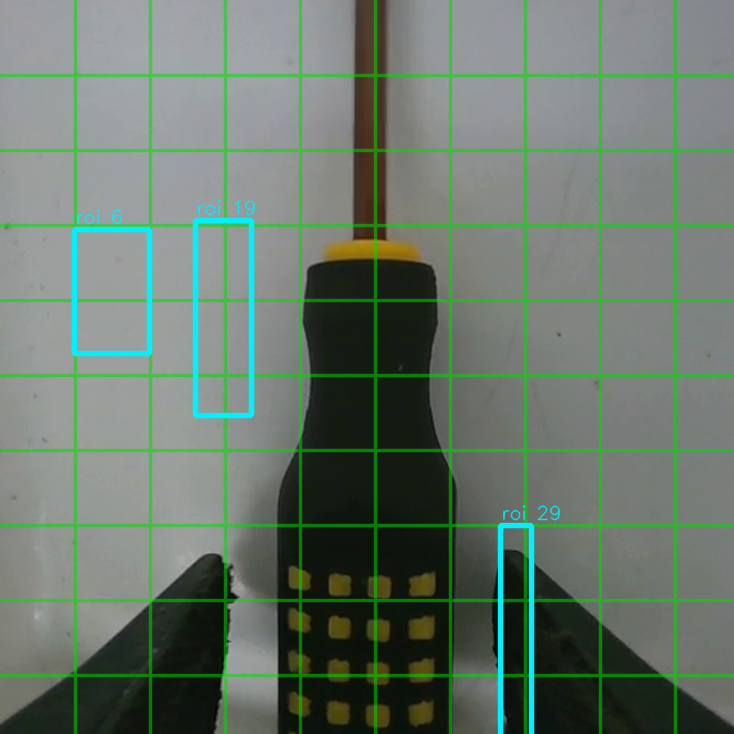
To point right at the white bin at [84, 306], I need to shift 0.049 m left and 0.037 m up.
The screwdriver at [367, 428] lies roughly 0.031 m from the fingertips.
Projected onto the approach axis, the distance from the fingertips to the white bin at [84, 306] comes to 0.028 m.
